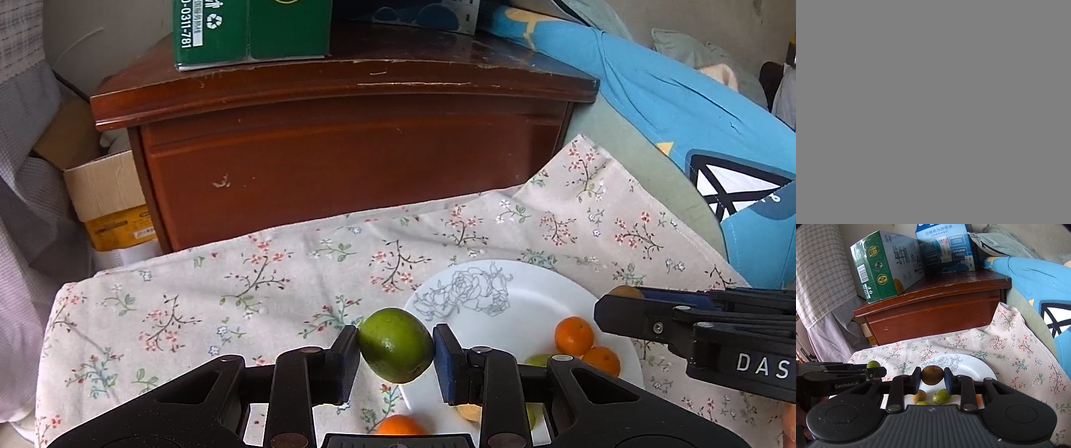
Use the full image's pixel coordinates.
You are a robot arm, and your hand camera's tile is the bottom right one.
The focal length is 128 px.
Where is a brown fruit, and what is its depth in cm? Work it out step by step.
Pixel: (932, 375)
Edges: (932, 365), (932, 385)
Size in the image = 385 - 365 = 20 px
True size ≈ 2.2 cm
Distance from the camera = focal length · true size / size in the image = 128 · 2.2 / 20 = 14.1 cm
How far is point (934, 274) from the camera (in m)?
0.540
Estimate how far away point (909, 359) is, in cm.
37.2
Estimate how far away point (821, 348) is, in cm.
50.8
